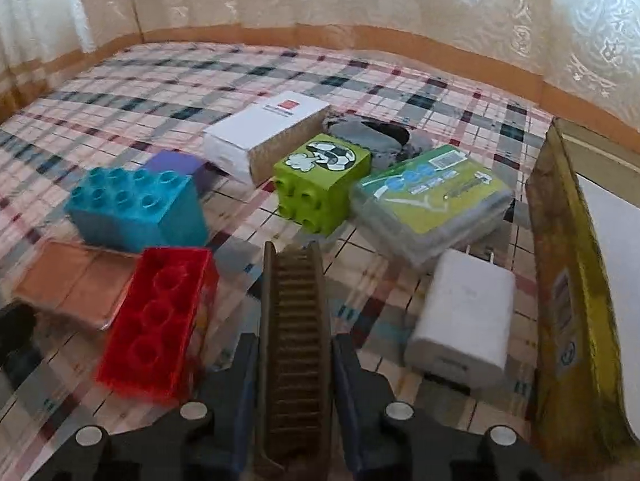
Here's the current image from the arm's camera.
Operator: To hold on to the part of the shallow gold box at (583, 340) with a single half-width crop, which side should I cut away, left or right?
Robot: left
Operator: Which side of the image has the shallow gold box at (583, 340) in it, right or left?
Robot: right
